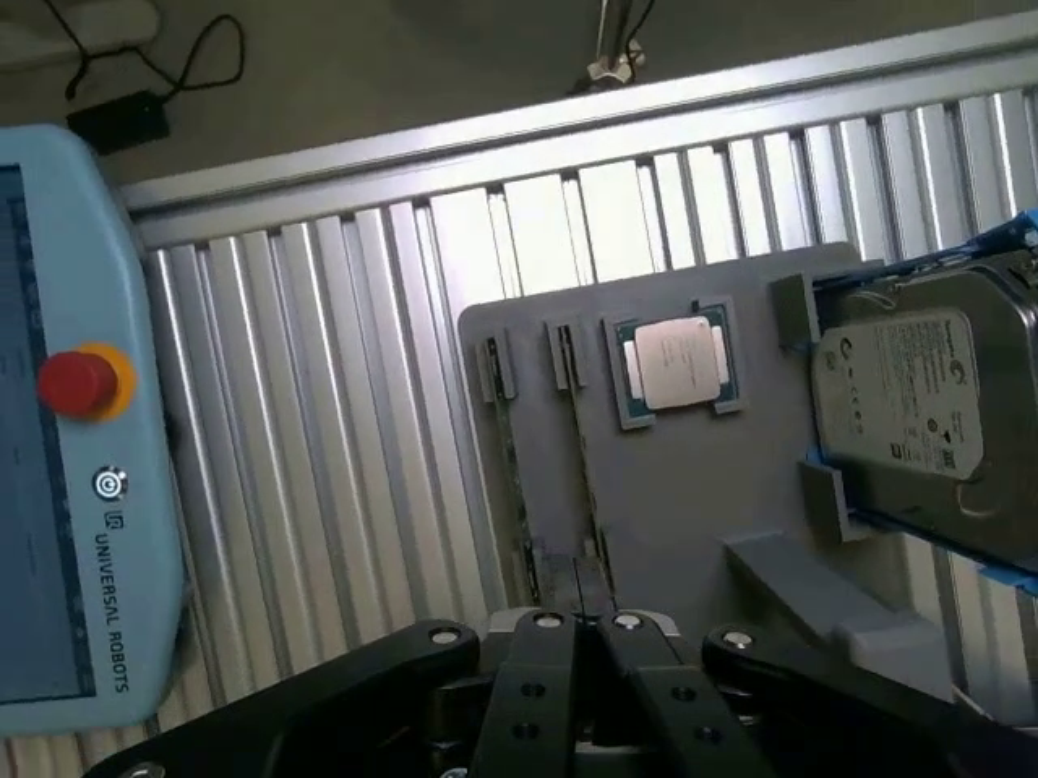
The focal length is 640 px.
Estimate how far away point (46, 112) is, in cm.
120.0
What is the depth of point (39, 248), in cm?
29.9
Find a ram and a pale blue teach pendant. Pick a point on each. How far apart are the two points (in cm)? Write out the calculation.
Ram: at (583, 461), depth ≈ 32.9 cm
Pale blue teach pendant: at (73, 487), depth ≈ 30.5 cm
Offset across the image ≈ 24.8 cm
Depth offset = 32.9 − 30.5 = 2.4 cm
Distance = √(offset across the image² + depth offset²) = √(24.8² + 2.4²) = 24.9 cm
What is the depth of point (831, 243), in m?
0.326
